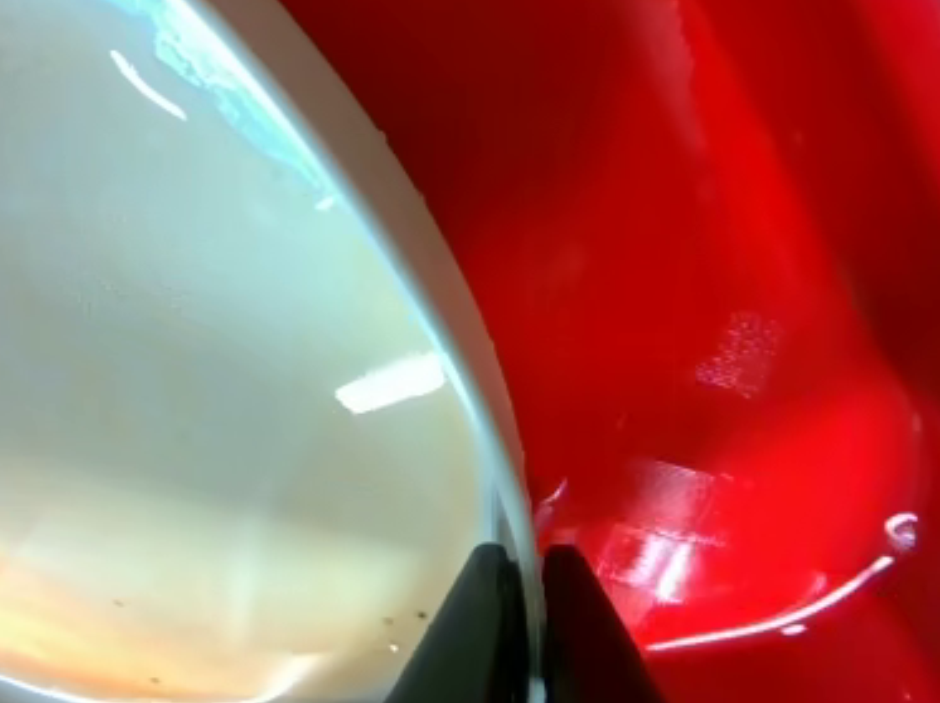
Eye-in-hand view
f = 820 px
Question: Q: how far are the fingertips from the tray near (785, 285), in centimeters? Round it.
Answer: 5

